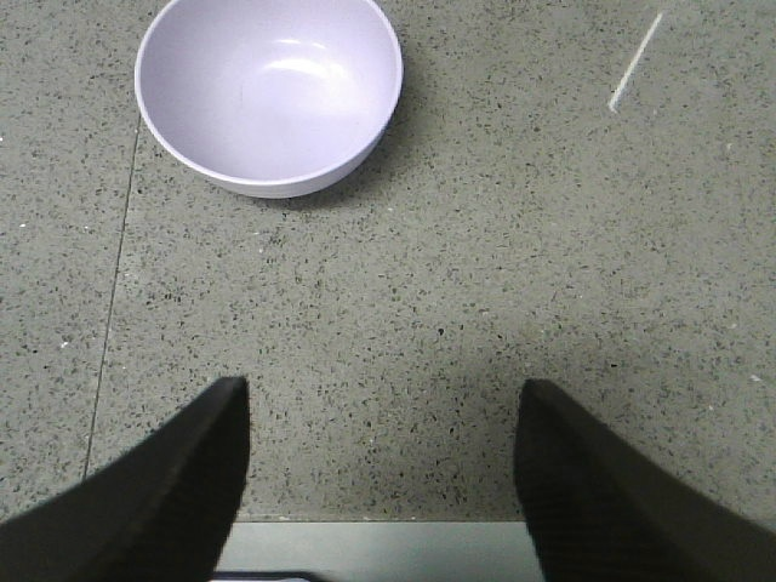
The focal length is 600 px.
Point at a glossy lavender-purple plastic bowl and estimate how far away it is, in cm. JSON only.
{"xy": [269, 91], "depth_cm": 35.1}
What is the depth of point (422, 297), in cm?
32.4
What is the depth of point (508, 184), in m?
0.35
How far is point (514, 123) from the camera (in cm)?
36.1
